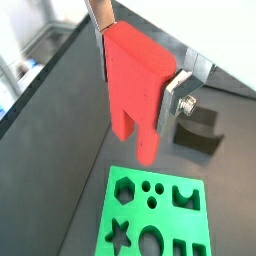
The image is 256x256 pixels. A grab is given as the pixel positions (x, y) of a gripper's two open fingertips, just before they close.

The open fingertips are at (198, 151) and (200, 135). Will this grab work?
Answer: Yes

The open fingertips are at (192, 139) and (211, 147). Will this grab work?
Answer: No

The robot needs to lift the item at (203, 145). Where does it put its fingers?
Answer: [[199, 133], [205, 153]]

